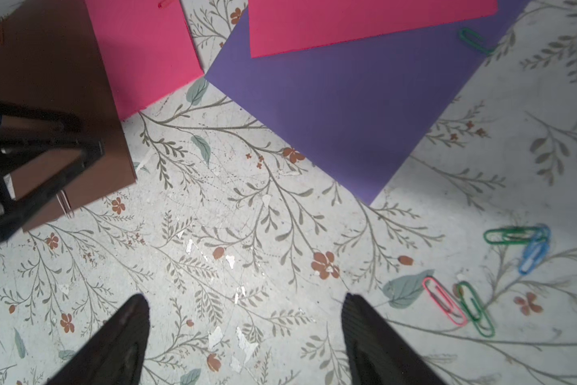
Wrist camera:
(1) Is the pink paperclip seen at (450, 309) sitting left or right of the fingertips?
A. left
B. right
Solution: B.
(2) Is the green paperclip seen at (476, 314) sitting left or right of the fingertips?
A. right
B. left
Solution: A.
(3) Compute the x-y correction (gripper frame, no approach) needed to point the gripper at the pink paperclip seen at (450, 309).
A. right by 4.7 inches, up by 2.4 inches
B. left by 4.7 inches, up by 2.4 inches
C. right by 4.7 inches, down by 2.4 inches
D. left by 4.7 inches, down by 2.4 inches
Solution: C.
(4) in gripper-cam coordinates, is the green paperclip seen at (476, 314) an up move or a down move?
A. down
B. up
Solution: A.
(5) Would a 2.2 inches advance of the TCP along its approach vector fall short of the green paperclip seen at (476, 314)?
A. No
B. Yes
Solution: A.
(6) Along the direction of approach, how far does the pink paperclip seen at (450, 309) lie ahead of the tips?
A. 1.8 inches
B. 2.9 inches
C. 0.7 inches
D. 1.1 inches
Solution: A.
